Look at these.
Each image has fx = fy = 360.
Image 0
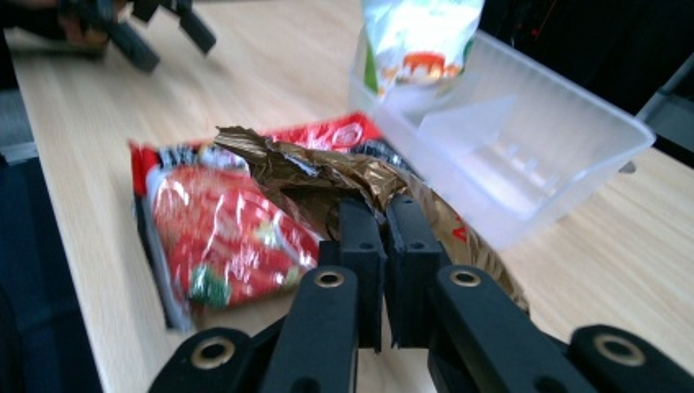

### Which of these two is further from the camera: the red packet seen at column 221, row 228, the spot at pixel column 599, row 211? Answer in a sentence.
The spot at pixel column 599, row 211 is further away.

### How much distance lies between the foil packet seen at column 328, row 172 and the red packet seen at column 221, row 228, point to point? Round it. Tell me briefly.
Straight line: 0.12 meters.

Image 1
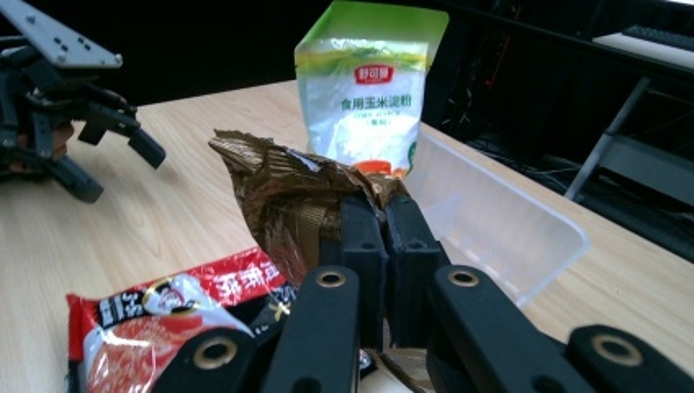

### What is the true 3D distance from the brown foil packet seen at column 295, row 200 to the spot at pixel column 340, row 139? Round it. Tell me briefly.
About 0.23 meters.

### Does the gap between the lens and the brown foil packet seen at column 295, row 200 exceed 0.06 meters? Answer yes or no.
yes

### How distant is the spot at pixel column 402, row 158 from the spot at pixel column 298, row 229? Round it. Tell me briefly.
About 0.26 meters.

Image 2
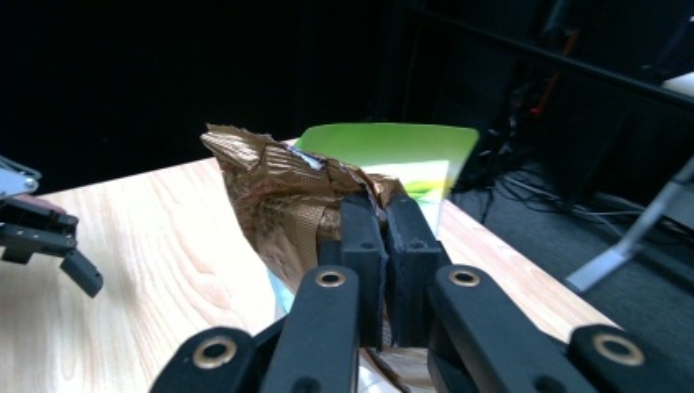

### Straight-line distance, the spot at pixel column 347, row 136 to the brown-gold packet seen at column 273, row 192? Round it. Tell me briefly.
Somewhere around 0.11 meters.

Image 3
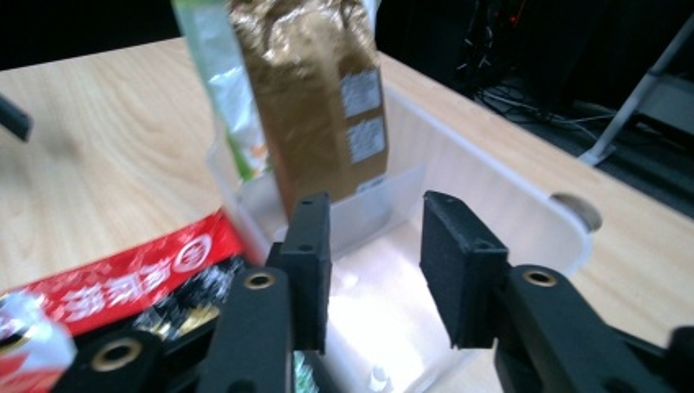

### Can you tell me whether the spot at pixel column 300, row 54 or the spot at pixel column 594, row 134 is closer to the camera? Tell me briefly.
The spot at pixel column 300, row 54.

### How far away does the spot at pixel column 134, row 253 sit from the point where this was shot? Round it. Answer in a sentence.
I'd estimate 0.23 meters.

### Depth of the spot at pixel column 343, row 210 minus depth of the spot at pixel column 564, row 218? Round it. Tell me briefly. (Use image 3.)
Roughly 0.04 meters.

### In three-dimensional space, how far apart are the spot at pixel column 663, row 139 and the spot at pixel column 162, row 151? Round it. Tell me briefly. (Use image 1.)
Close to 1.96 meters.

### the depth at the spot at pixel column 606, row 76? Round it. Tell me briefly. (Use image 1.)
Estimated at 1.60 meters.

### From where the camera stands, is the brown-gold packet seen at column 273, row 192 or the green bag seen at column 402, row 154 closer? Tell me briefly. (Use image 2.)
Looks like the brown-gold packet.

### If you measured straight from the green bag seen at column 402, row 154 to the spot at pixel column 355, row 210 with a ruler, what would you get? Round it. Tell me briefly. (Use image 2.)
Looks like 0.16 meters.

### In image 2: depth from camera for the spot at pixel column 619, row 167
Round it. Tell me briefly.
Estimated at 1.63 meters.

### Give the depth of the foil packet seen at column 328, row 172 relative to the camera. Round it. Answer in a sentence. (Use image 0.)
It's roughly 0.11 meters from the lens.

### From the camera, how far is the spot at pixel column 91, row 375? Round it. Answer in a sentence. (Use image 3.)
I'd estimate 0.05 meters.

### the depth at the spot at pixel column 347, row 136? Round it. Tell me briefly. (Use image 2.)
0.23 meters.

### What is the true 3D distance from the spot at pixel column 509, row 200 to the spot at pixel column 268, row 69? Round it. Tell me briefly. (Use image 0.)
approx 0.31 meters

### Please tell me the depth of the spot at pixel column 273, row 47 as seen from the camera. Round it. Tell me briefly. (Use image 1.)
About 1.43 meters from the camera.

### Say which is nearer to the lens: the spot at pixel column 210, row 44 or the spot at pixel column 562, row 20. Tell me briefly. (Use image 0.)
The spot at pixel column 210, row 44.

